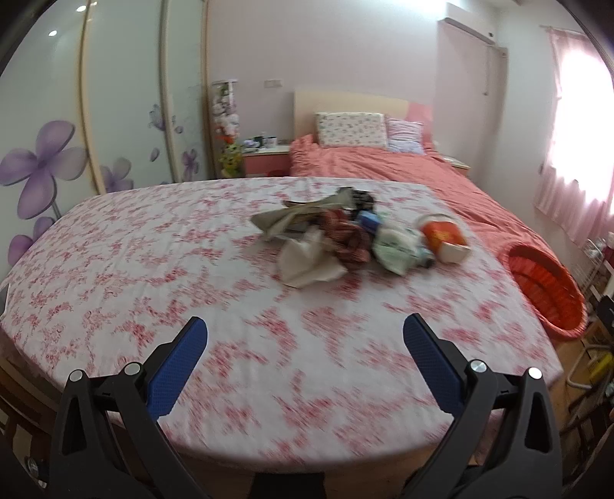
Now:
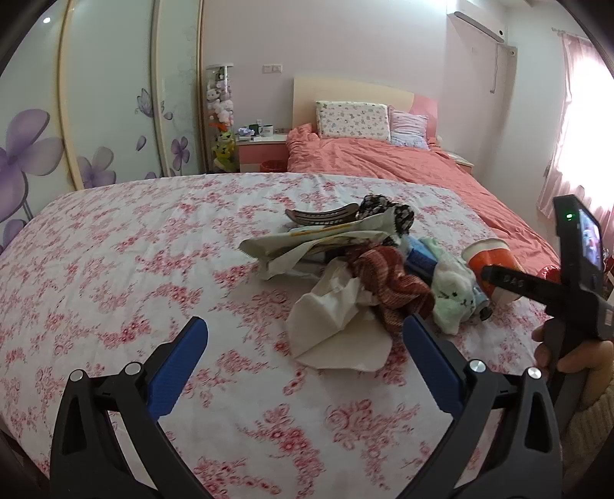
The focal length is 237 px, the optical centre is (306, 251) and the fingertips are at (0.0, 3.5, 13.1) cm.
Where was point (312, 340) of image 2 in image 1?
[294, 270]
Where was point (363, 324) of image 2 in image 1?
[328, 261]
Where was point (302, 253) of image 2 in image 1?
[289, 220]
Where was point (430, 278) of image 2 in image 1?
[374, 233]
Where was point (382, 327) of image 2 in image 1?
[340, 261]
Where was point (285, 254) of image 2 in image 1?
[278, 222]
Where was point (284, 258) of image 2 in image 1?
[277, 225]
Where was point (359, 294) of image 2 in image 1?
[323, 239]
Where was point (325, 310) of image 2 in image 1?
[301, 249]
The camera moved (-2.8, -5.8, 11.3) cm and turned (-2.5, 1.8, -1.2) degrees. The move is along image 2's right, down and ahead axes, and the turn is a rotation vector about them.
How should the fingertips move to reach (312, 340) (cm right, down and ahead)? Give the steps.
Same point in image 1: (294, 270)
Lens distortion: small
With the camera's turn undone = (294, 270) rotated by (2.5, -1.8, 1.2) degrees = (286, 259)
Parallax in y = 259 - 340 = -81 px
Pixels from centre = 259 - 251 = 8 px
Depth = (focal length * move down - pixels from centre * move ahead) / parallax = (237 * (-5.8) - 8 * 11.3) / (-81) = (-1374.6 - 90.4) / (-81) = -1465 / (-81) = 18.1 cm
Right of the camera ~ 0.5 cm
Down from the camera ~ 7.2 cm
From the fingertips = (right, down, depth) - fingertips = (0.5, 7.2, 18.1) - (0.0, 3.5, 13.1) = (0.5, 3.7, 5.0) cm
If I closed now, would that point be between the fingertips? no
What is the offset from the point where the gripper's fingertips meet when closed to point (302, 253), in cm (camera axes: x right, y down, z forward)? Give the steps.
Same point in image 1: (289, 220)
Lens distortion: small
With the camera's turn undone = (289, 220) rotated by (2.5, -1.8, 1.2) degrees = (282, 209)
Parallax in y = 209 - 253 = -44 px
Pixels from centre = 209 - 251 = -42 px
Depth = (focal length * move down - pixels from centre * move ahead) / parallax = (237 * (-5.8) - (-42) * 11.3) / (-44) = (-1374.6 - (-474.6)) / (-44) = -900 / (-44) = 20.5 cm
Right of the camera = (x - centre x) * depth / focal length = (302 - 306) * 20.5 / 237 = -0.3 cm
Down from the camera = (y - centre y) * depth / focal length = (253 - 251) * 20.5 / 237 = 0.2 cm
From the fingertips = (right, down, depth) - fingertips = (-0.3, 0.2, 20.5) - (0.0, 3.5, 13.1) = (-0.3, -3.3, 7.4) cm
If I closed now, would that point be between the fingertips? no
